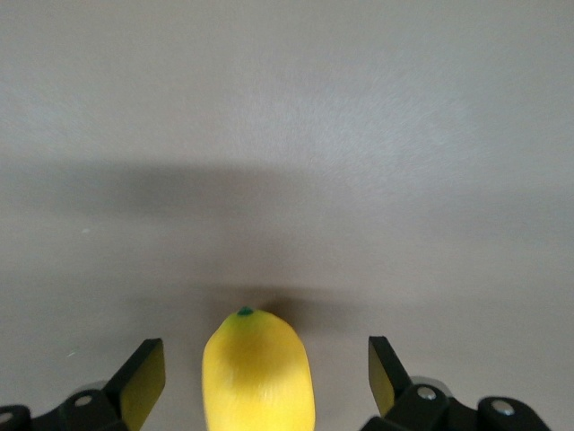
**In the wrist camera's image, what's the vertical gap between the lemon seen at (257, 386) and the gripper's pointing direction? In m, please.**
down: 0.022 metres

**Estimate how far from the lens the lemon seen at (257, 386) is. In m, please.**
0.165 metres

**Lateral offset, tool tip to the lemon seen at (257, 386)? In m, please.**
left: 0.004 metres

